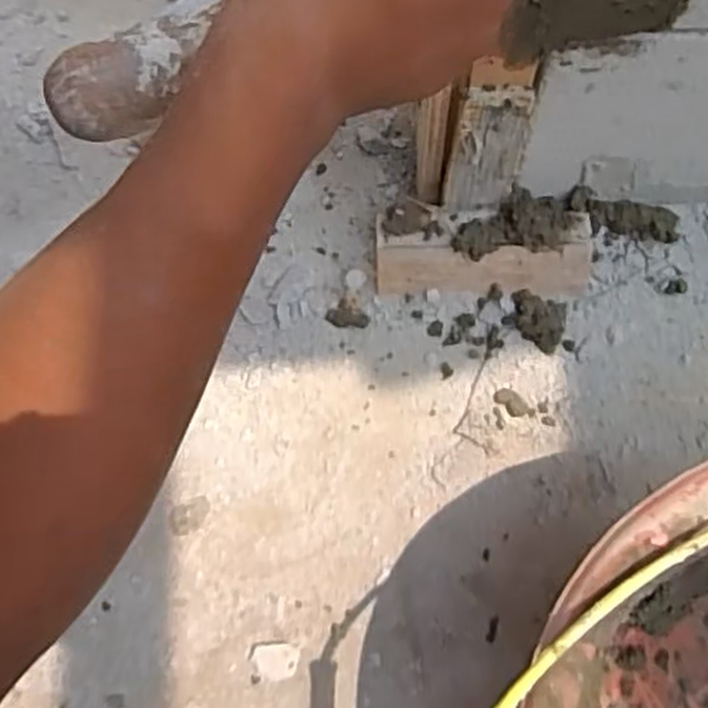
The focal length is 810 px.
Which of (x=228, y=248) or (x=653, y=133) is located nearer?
(x=228, y=248)

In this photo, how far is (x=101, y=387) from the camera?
0.242 meters

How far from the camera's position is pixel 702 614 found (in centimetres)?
51.5

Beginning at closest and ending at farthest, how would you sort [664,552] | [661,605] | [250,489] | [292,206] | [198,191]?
[198,191]
[664,552]
[661,605]
[250,489]
[292,206]

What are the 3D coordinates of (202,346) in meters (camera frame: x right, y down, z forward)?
(-0.046, -0.003, 0.257)

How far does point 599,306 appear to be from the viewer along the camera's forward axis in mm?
584

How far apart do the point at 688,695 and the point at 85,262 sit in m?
0.455

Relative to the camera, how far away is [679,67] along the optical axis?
440 millimetres

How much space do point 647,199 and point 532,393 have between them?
178 millimetres

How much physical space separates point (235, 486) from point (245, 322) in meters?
0.114

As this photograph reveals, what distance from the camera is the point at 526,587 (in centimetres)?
52.1

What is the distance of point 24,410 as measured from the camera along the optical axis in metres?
0.236

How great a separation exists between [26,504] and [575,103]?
37.8 centimetres

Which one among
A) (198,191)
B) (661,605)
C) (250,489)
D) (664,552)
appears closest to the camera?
(198,191)

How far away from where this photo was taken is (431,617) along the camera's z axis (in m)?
0.525

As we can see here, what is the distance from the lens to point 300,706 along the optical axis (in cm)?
51.5

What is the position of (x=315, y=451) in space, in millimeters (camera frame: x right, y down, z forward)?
(-24, 63, 558)

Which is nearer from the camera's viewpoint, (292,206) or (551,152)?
(551,152)

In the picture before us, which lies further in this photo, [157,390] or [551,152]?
[551,152]

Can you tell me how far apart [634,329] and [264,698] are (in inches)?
13.59

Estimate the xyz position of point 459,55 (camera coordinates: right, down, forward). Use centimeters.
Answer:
(3.6, -10.2, 26.4)

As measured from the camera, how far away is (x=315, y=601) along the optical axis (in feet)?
1.739

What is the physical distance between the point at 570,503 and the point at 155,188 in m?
0.398
